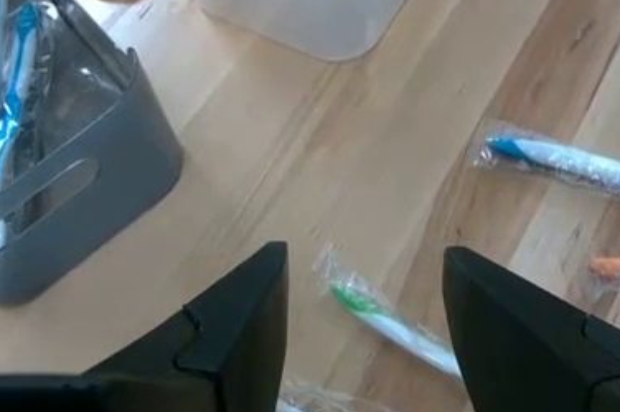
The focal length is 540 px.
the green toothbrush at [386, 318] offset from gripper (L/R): 0.020 m right
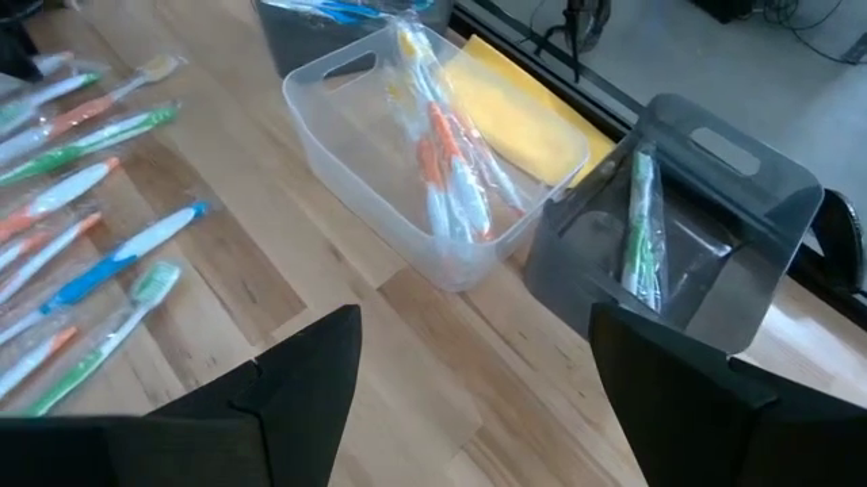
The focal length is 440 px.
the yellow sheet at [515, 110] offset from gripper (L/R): 0.061 m right
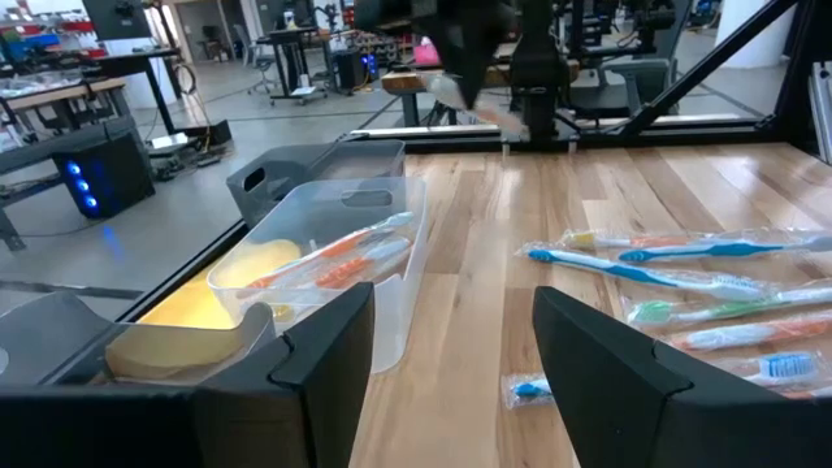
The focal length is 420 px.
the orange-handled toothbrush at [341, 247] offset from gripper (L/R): 0.081 m left
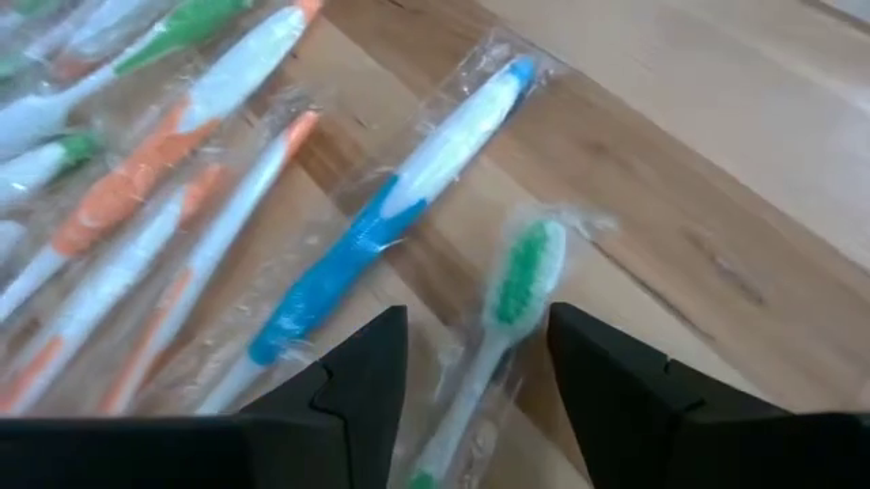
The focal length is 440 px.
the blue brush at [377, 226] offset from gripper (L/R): 0.029 m left
